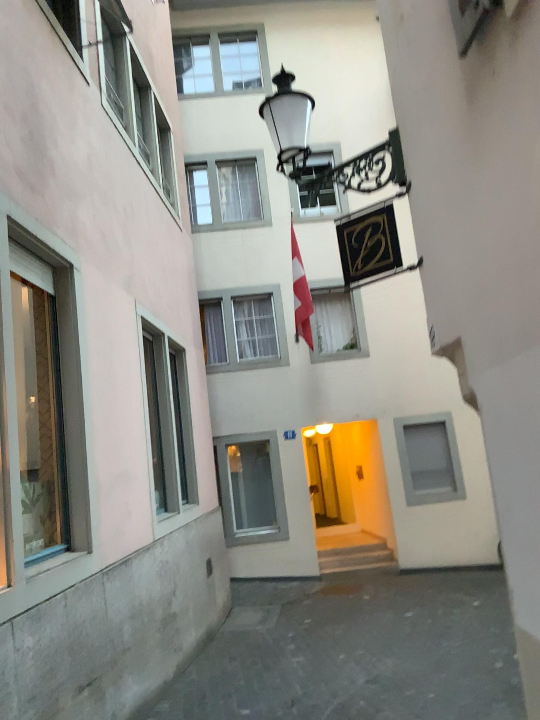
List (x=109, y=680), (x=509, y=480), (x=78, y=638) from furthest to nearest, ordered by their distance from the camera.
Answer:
(x=109, y=680) > (x=78, y=638) > (x=509, y=480)

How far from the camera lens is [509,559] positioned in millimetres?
2984

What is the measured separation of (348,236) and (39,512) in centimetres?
294

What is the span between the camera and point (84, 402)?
433 centimetres

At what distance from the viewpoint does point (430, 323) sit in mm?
3713

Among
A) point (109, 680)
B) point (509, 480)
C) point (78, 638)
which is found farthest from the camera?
point (109, 680)

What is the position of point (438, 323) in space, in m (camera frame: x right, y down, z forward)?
(1.04, -0.18, 3.66)

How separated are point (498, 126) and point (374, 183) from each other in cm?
198

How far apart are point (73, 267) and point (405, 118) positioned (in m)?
2.56

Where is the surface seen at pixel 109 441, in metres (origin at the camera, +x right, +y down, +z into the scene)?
(-1.25, 0.70, 4.69)

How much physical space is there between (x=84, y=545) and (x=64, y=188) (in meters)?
2.56

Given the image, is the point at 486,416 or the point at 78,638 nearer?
the point at 486,416

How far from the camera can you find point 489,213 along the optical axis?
2.79 metres

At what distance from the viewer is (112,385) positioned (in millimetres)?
4863

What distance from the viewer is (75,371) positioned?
4.29 m

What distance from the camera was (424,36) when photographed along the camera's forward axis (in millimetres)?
3578

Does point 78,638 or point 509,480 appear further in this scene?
point 78,638

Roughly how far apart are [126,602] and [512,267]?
11.9 ft

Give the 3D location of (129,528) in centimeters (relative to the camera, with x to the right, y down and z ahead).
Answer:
(-114, 144, 488)

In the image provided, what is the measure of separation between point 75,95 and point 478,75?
11.4 feet

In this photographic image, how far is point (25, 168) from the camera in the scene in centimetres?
369

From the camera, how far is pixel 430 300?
3.70 metres
